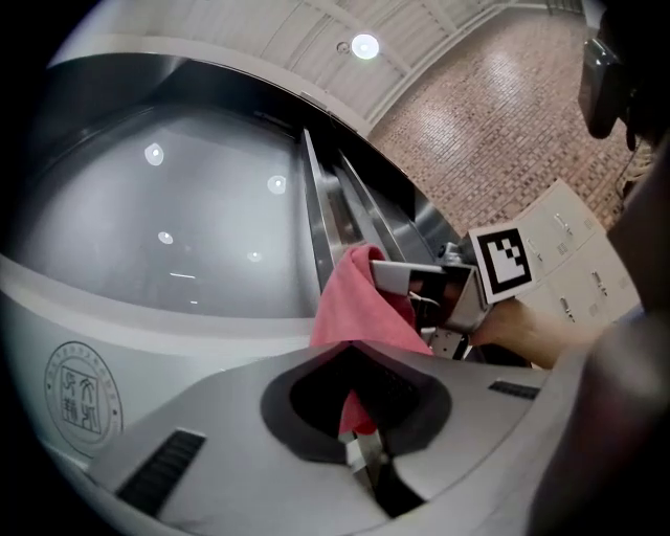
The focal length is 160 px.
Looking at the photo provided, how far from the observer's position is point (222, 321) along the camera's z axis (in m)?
0.17

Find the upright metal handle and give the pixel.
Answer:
[313, 203]

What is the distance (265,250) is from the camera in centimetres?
26.3

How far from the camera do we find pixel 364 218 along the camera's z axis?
516 millimetres

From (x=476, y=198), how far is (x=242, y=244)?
1925mm

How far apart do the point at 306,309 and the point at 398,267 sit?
164mm

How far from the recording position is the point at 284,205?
355 mm

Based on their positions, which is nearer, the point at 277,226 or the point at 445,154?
the point at 277,226

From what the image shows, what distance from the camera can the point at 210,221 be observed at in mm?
227

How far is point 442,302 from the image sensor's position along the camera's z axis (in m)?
0.14

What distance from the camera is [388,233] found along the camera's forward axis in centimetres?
44.3

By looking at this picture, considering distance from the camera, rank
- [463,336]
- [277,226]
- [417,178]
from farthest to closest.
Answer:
1. [417,178]
2. [277,226]
3. [463,336]

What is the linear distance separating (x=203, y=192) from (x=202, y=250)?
0.502 ft

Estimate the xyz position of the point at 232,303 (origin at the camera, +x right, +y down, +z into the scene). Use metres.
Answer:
(-0.149, 0.051, 0.188)

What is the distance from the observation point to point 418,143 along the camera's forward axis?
5.897ft

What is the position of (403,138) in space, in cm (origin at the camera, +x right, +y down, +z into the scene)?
(97.4, -202.4, 200.3)

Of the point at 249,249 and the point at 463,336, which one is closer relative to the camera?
the point at 463,336

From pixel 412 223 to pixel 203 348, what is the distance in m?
1.31
